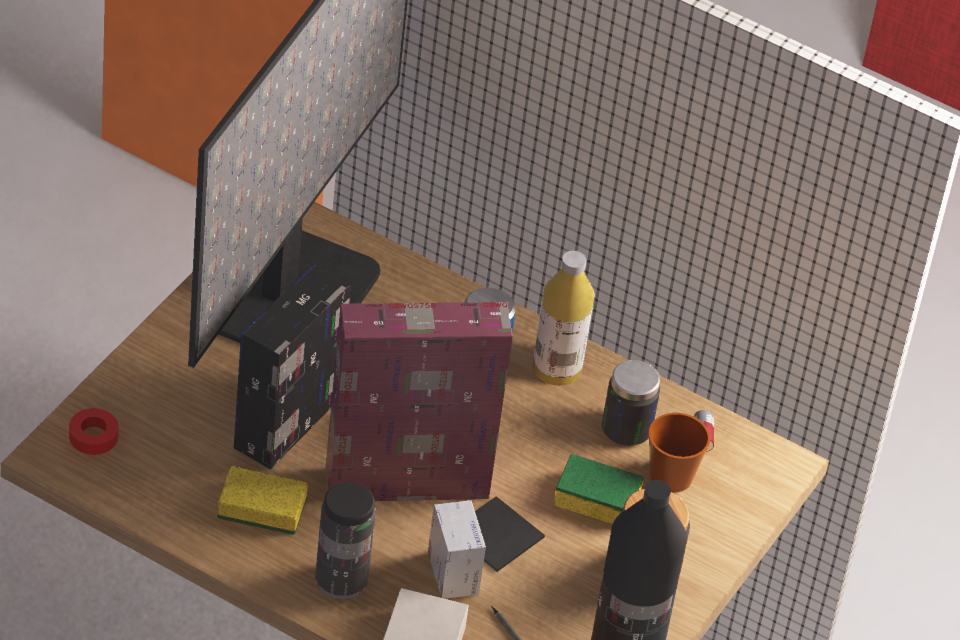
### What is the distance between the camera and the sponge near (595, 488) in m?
Around 4.34 m.

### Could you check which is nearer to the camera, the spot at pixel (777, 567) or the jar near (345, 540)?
The jar near (345, 540).

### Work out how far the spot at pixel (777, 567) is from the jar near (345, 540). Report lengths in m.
Around 0.96 m.

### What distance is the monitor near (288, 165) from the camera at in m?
Around 4.33 m.

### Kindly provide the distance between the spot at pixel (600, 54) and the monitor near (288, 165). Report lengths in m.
Around 0.45 m.

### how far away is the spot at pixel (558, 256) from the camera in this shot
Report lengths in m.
Around 4.76 m.

